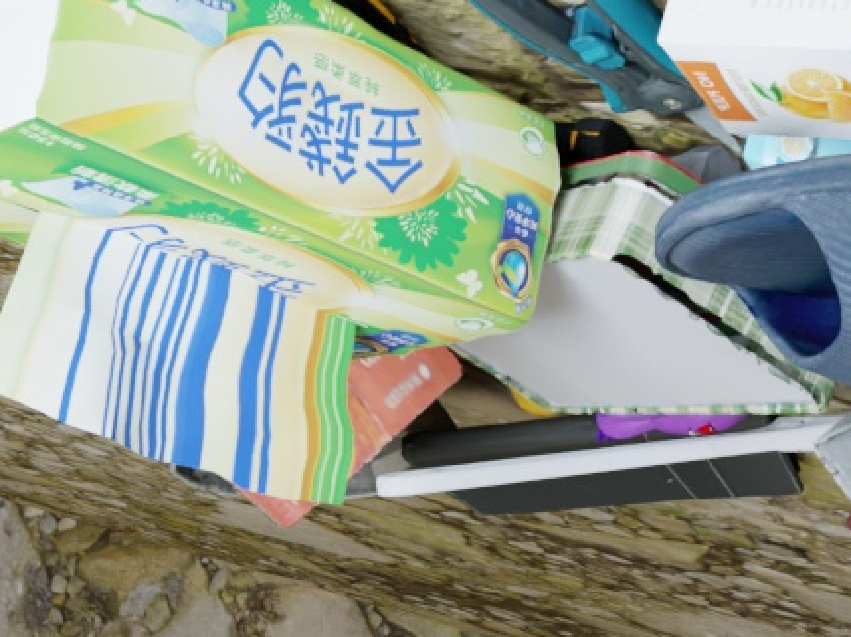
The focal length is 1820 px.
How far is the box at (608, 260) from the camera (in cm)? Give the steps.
Edge pixels: (456, 350), (780, 353)
True size across the view ≈ 12.4 cm
Size in pixels = √((780 - 456)² + (353 - 350)²) = 324 px
Depth = focal length × true size / size in pixels = 1820 × 12.4 / 324 = 69.7 cm
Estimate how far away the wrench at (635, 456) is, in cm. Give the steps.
Edge pixels: (375, 483), (831, 432)
True size across the view ≈ 23.2 cm
Size in pixels = √((831 - 375)² + (483 - 432)²) = 459 px
Depth = focal length × true size / size in pixels = 1820 × 23.2 / 459 = 92.0 cm
